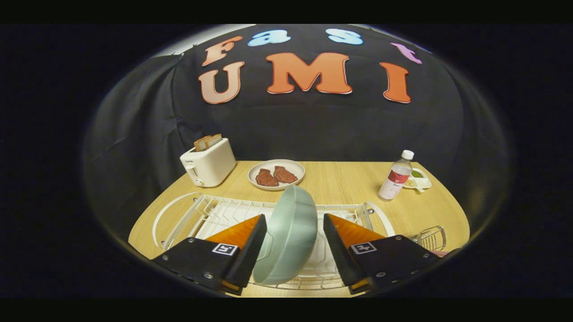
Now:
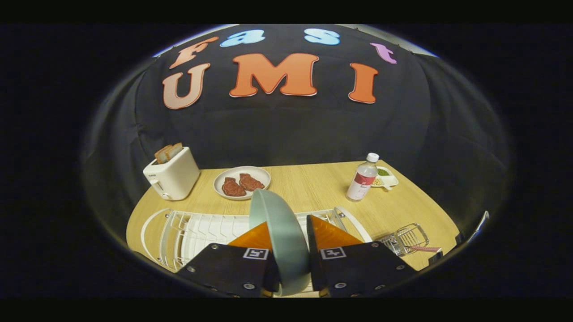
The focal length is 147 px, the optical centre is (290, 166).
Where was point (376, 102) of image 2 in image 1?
[411, 101]
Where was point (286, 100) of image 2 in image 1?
[322, 98]
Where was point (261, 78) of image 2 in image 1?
[297, 76]
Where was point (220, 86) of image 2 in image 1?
[257, 83]
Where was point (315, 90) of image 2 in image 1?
[350, 88]
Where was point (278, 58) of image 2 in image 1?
[309, 57]
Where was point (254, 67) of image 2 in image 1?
[289, 66]
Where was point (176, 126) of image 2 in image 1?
[215, 120]
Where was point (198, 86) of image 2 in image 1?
[236, 83]
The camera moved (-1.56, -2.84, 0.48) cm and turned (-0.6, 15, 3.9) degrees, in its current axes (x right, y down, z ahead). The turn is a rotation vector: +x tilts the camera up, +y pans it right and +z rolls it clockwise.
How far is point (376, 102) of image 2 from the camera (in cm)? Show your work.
In image 1: (411, 101)
Lens distortion: too large to triangulate
Depth by eye ≈ 53.5 cm
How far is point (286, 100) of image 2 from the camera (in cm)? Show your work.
In image 1: (322, 98)
Lens distortion: too large to triangulate
Depth by eye ≈ 51.9 cm
